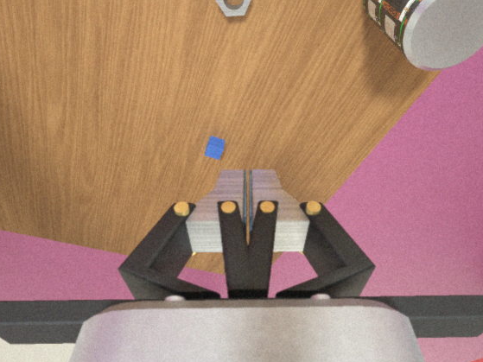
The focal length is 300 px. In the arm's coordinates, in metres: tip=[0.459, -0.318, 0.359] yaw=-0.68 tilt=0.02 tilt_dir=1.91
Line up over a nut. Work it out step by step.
Nut: at (225, 4)
Spot straight below the gripper: (252, 3)
Gap right in the picture ≈ -0.027 m
Gap up in the picture ≈ 0.001 m
Picture right, in the arm's axes = (cos(yaw), sin(yaw)) = (cos(-0.68), sin(-0.68)) = (0.778, -0.629)
Picture up, in the arm's axes = (-sin(yaw), cos(yaw)) = (0.629, 0.778)
Move = gap right · picture right + gap up · picture up = -0.027 · (0.778, -0.629) + 0.001 · (0.629, 0.778) = (-0.020, 0.018) m
New position = tip + move = (0.459, -0.318) + (-0.020, 0.018) = (0.439, -0.300) m
Length of the move = √((-0.020)² + 0.018²) = 0.027 m
Lined up before moving (within 0.02 m)? 0.027 ≥ 0.02, so no
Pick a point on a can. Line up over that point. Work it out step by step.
Can: at (431, 9)
Spot straight below the gripper: (252, 3)
Gap right in the picture ≈ 0.125 m
Gap up in the picture ≈ 0.028 m
Picture right, in the arm's axes = (cos(yaw), sin(yaw)) = (cos(-0.68), sin(-0.68)) = (0.778, -0.629)
Picture up, in the arm's axes = (-sin(yaw), cos(yaw)) = (0.629, 0.778)
Move = gap right · picture right + gap up · picture up = 0.125 · (0.778, -0.629) + 0.028 · (0.629, 0.778) = (0.115, -0.057) m
New position = tip + move = (0.459, -0.318) + (0.115, -0.057) = (0.574, -0.375) m
Length of the move = √(0.115² + (-0.057)²) = 0.128 m
Lined up before moving (within 0.02 m)? 0.128 ≥ 0.02, so no
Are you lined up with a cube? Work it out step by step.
Cube: at (214, 148)
Spot straight below the gripper: (252, 3)
Gap right in the picture ≈ -0.052 m
Gap up in the picture ≈ -0.181 m
Picture right, in the arm's axes = (cos(yaw), sin(yaw)) = (cos(-0.68), sin(-0.68)) = (0.778, -0.629)
Picture up, in the arm's axes = (-sin(yaw), cos(yaw)) = (0.629, 0.778)
Move = gap right · picture right + gap up · picture up = -0.052 · (0.778, -0.629) + (-0.181) · (0.629, 0.778) = (-0.154, -0.108) m
New position = tip + move = (0.459, -0.318) + (-0.154, -0.108) = (0.305, -0.426) m
Length of the move = √((-0.154)² + (-0.108)²) = 0.188 m
Lined up (within 0.02 m)? 0.188 ≥ 0.02, so no
